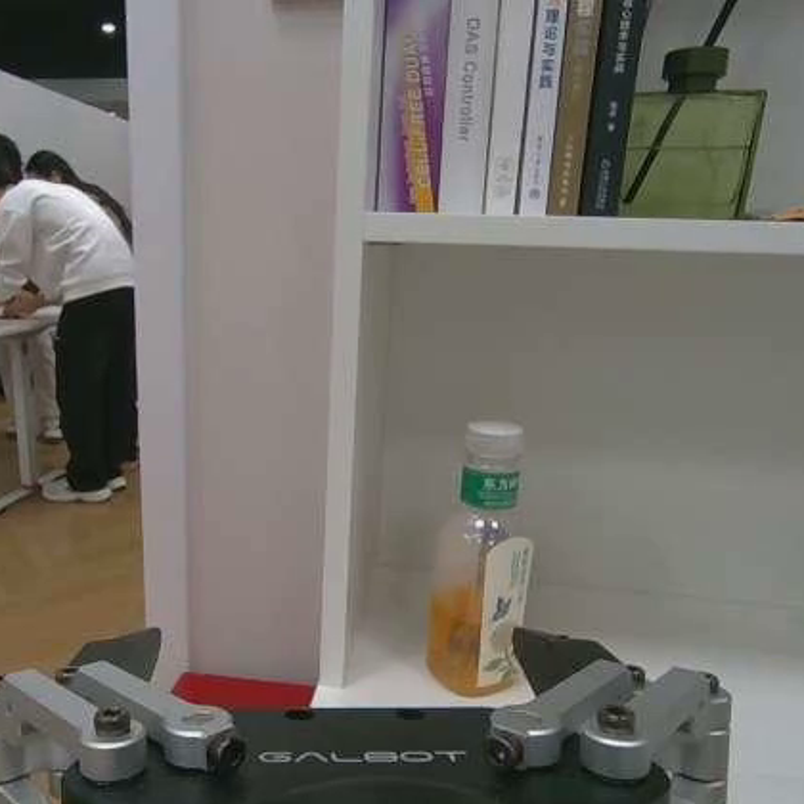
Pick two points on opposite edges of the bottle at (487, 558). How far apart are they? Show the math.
Real size ≈ 6.8 cm
Edge pixels: (437, 553), (532, 564)
Size in pixels = √((532 - 437)² + (564 - 553)²) = 96 px
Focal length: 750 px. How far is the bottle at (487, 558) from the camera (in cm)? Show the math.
Depth = focal length · real size / size in pixels = 750 · 6.8 / 96 = 53.1 cm
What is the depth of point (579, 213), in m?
0.50
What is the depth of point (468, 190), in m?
0.51
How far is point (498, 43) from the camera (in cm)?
48.1
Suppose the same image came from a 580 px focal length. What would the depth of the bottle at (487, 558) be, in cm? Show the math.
Depth = focal length · real size / size in pixels = 580 · 6.8 / 96 = 41.1 cm
